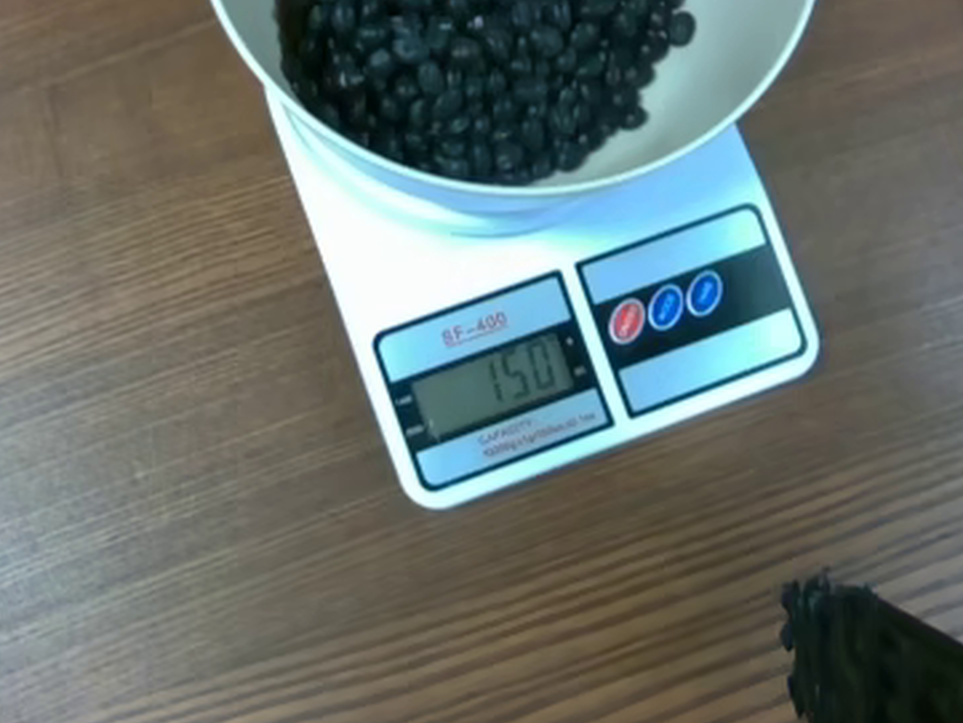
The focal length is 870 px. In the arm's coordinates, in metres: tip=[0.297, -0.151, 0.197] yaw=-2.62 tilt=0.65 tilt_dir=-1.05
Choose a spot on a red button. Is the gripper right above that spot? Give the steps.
Red button: at (630, 313)
Going straight down, the gripper lands at: (403, 533)
Gap right in the picture ≈ 0.076 m
Gap up in the picture ≈ 0.074 m
Picture right, in the arm's axes = (cos(yaw), sin(yaw)) = (cos(-2.62), sin(-2.62)) = (-0.867, -0.498)
Picture up, in the arm's axes = (-sin(yaw), cos(yaw)) = (0.498, -0.867)
Move = gap right × picture right + gap up × picture up = 0.076 × (-0.867, -0.498) + 0.074 × (0.498, -0.867) = (-0.029, -0.102) m
New position = tip + move = (0.297, -0.151) + (-0.029, -0.102) = (0.268, -0.253) m
Length of the move = √((-0.029)² + (-0.102)²) = 0.106 m
Lined up (within 0.02 m)? 0.106 ≥ 0.02, so no
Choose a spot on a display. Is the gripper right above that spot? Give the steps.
Display: at (518, 377)
Going straight down, the gripper lands at: (403, 533)
Gap right in the picture ≈ 0.038 m
Gap up in the picture ≈ 0.052 m
Picture right, in the arm's axes = (cos(yaw), sin(yaw)) = (cos(-2.62), sin(-2.62)) = (-0.867, -0.498)
Picture up, in the arm's axes = (-sin(yaw), cos(yaw)) = (0.498, -0.867)
Move = gap right × picture right + gap up × picture up = 0.038 × (-0.867, -0.498) + 0.052 × (0.498, -0.867) = (-0.007, -0.064) m
New position = tip + move = (0.297, -0.151) + (-0.007, -0.064) = (0.290, -0.215) m
Length of the move = √((-0.007)² + (-0.064)²) = 0.064 m
Lined up (within 0.02 m)? 0.064 ≥ 0.02, so no
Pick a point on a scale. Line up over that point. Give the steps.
Scale: at (558, 329)
Going straight down, the gripper lands at: (403, 533)
Gap right in the picture ≈ 0.051 m
Gap up in the picture ≈ 0.069 m
Picture right, in the arm's axes = (cos(yaw), sin(yaw)) = (cos(-2.62), sin(-2.62)) = (-0.867, -0.498)
Picture up, in the arm's axes = (-sin(yaw), cos(yaw)) = (0.498, -0.867)
Move = gap right × picture right + gap up × picture up = 0.051 × (-0.867, -0.498) + 0.069 × (0.498, -0.867) = (-0.010, -0.085) m
New position = tip + move = (0.297, -0.151) + (-0.010, -0.085) = (0.287, -0.236) m
Length of the move = √((-0.010)² + (-0.085)²) = 0.086 m
Lined up before the move (within 0.02 m)? 0.086 ≥ 0.02, so no
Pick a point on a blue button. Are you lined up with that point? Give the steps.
Blue button: at (708, 286)
Going straight down, the gripper lands at: (403, 533)
Gap right in the picture ≈ 0.103 m
Gap up in the picture ≈ 0.084 m
Picture right, in the arm's axes = (cos(yaw), sin(yaw)) = (cos(-2.62), sin(-2.62)) = (-0.867, -0.498)
Picture up, in the arm's axes = (-sin(yaw), cos(yaw)) = (0.498, -0.867)
Move = gap right × picture right + gap up × picture up = 0.103 × (-0.867, -0.498) + 0.084 × (0.498, -0.867) = (-0.047, -0.124) m
New position = tip + move = (0.297, -0.151) + (-0.047, -0.124) = (0.250, -0.275) m
Length of the move = √((-0.047)² + (-0.124)²) = 0.133 m
Lined up (within 0.02 m)? 0.133 ≥ 0.02, so no
